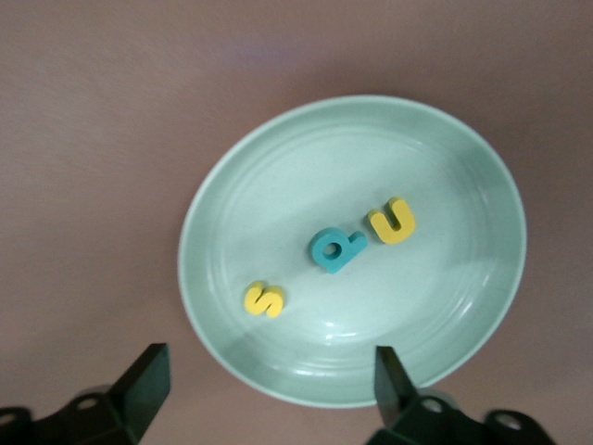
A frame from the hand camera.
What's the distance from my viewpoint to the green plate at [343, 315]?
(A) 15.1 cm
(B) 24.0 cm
B
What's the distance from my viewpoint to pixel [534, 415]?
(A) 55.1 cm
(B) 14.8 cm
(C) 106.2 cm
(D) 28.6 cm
D
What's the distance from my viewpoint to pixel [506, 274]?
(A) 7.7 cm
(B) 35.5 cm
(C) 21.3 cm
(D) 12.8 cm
C
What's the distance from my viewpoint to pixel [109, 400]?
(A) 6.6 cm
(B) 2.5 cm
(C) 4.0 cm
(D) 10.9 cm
D
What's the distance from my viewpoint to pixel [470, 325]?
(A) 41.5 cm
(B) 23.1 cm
B
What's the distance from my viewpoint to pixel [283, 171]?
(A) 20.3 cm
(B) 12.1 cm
A
